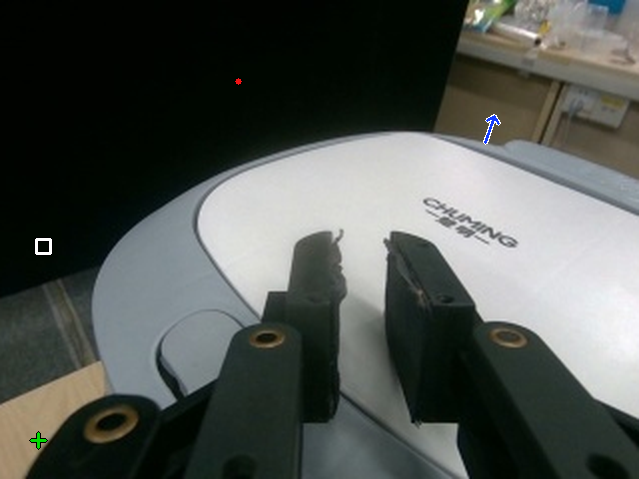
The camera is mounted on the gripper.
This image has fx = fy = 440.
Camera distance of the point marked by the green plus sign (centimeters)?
Around 33.3 cm.
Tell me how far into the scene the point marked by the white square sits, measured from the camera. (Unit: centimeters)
The point marked by the white square sits about 117.3 cm away.
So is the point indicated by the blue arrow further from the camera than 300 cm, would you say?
No.
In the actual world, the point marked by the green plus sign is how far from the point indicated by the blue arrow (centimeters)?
Looks like 154.1 cm.
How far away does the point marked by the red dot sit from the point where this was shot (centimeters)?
About 111.6 cm.
